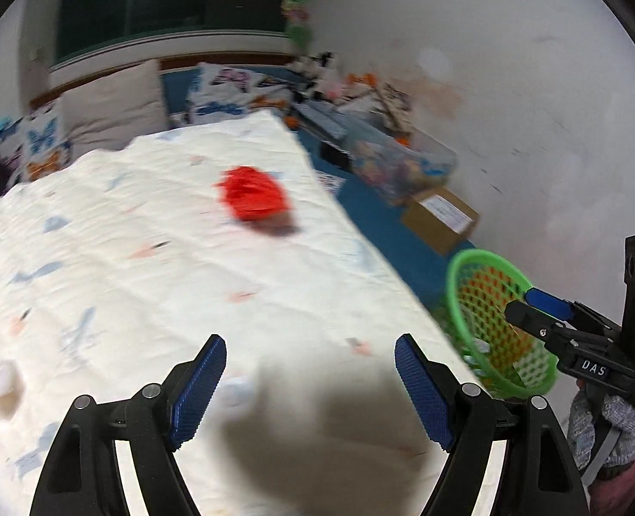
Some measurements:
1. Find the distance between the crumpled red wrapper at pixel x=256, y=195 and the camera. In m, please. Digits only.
0.255
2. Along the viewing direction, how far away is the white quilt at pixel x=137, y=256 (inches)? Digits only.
8.7
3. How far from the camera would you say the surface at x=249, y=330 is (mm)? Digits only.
196
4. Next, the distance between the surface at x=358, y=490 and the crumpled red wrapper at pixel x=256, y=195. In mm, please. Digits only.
269
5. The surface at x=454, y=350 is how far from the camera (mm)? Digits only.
216
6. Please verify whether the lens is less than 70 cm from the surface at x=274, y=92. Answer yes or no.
No
